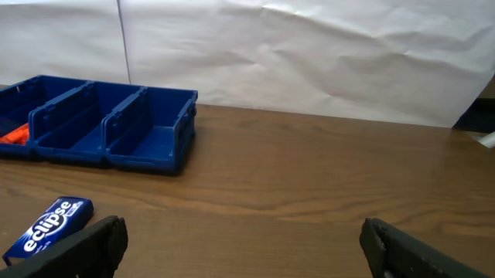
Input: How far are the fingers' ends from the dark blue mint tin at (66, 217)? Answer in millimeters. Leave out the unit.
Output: 254
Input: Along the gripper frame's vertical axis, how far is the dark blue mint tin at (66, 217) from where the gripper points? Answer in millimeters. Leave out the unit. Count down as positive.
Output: 120
